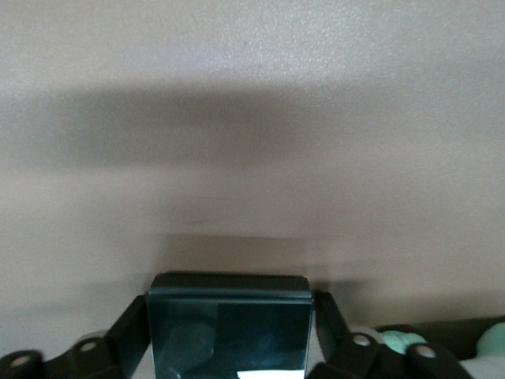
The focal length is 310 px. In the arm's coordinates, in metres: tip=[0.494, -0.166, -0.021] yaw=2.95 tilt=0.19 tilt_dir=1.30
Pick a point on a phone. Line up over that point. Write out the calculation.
Phone: pixel (229, 328)
Going straight down, the gripper lands at: (234, 301)
Offset right in the image ≈ 0.000 m
Offset up in the image ≈ 0.009 m (measured in the arm's xy plane; from this camera angle, the point appears below the landing spot)
Image right, in the arm's axes = (cos(yaw), sin(yaw)) = (cos(2.95), sin(2.95)) = (-0.982, 0.190)
Image up, in the arm's axes = (-sin(yaw), cos(yaw)) = (-0.190, -0.982)
Move = offset right × image right + offset up × image up = 0.000 × (-0.982, 0.190) + 0.009 × (-0.190, -0.982) = (-0.002, -0.009) m
Target = tip + move = (0.494, -0.166) + (-0.002, -0.009) = (0.492, -0.175) m
Distance to move = √((-0.002)² + (-0.009)²) = 0.009 m
Lined up before moving (within 0.02 m)? 0.009 < 0.02, so yes
